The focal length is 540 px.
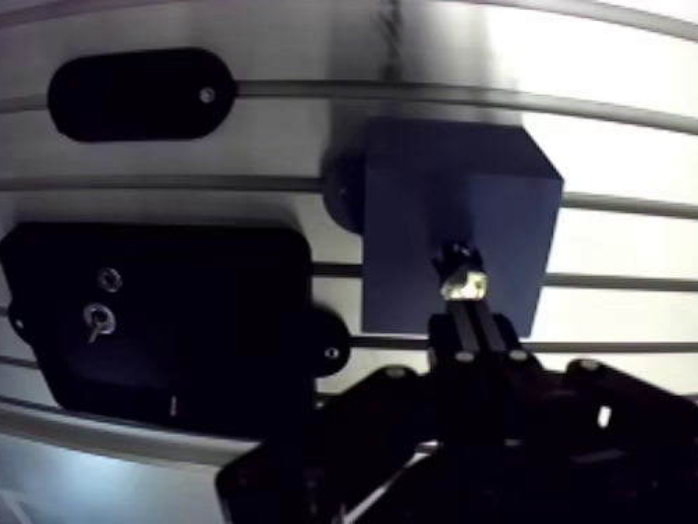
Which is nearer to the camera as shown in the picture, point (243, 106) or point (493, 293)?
point (493, 293)

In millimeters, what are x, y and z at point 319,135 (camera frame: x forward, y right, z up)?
(255, -14, 61)

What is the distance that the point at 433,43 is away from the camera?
227 millimetres

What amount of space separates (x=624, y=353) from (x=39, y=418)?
1.518 feet

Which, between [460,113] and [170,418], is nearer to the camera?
[460,113]

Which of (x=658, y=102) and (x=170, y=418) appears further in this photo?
(x=170, y=418)

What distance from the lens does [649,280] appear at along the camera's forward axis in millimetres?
289

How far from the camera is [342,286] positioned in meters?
0.302

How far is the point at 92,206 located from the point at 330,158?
14.3cm

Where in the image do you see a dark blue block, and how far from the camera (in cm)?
(411, 195), 19.3 cm

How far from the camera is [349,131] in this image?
0.832ft

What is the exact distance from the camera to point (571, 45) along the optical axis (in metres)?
0.221

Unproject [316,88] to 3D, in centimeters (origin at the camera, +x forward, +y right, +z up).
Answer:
(24.8, -1.6, 8.3)

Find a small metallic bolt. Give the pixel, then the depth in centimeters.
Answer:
[463, 279], 19.0 centimeters

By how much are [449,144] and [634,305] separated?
0.172 metres

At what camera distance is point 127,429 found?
38.9 cm

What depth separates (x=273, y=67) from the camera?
238mm

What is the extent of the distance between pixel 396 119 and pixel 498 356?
14.2 centimetres

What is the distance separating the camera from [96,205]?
284mm
